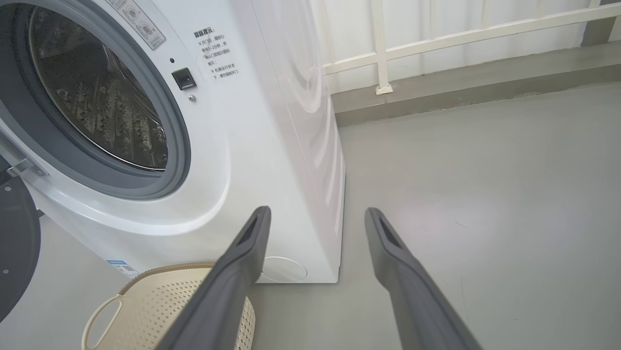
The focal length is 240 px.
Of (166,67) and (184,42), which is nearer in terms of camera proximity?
(184,42)

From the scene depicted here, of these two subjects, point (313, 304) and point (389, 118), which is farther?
point (389, 118)

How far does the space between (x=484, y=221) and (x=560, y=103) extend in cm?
62.0

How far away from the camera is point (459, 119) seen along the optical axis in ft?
2.86

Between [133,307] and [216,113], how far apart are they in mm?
478

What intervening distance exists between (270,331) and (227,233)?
0.22 metres

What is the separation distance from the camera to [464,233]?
521mm

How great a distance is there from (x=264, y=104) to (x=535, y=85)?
1074mm

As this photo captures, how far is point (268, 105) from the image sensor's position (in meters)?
0.27

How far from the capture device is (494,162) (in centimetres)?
65.6

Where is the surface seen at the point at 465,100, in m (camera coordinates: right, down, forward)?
(0.604, -0.278, 0.922)

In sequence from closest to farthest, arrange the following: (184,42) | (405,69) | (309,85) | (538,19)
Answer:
(184,42), (309,85), (538,19), (405,69)

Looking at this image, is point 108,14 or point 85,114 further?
point 85,114

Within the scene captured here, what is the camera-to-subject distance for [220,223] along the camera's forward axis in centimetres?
41.2

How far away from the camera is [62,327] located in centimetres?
61.9

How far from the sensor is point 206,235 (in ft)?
1.44

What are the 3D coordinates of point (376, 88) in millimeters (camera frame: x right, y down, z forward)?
(300, -374, 1073)

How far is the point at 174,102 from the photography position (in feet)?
0.99

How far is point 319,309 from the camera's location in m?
0.48

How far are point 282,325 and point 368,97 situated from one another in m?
0.92

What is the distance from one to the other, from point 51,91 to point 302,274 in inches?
22.11

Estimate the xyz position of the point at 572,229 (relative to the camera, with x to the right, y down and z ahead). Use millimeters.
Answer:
(521, 111, 453)

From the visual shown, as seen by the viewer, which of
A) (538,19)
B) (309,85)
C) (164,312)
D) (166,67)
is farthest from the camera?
(538,19)
